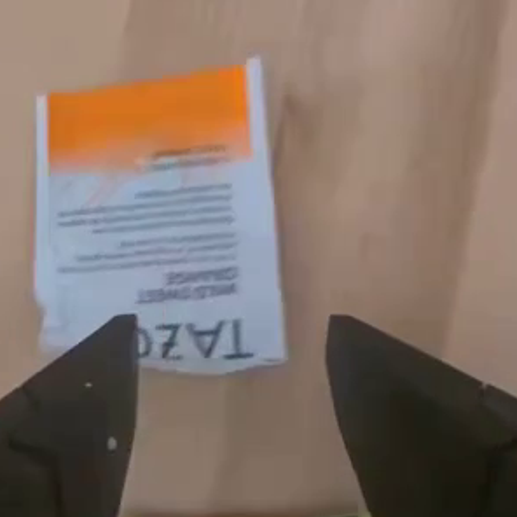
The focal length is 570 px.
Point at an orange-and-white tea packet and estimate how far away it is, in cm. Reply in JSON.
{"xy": [154, 212], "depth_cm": 14.8}
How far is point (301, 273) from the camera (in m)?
0.144
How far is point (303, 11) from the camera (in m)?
0.150
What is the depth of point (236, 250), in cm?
14.3
